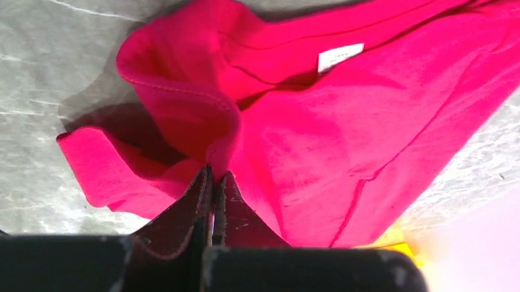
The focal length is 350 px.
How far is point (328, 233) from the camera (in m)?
0.556
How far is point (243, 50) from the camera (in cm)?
17.2
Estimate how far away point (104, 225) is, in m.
0.361
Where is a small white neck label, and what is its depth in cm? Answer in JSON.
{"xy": [329, 58], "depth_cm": 19.2}
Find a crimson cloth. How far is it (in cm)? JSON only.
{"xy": [330, 150], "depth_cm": 27.3}
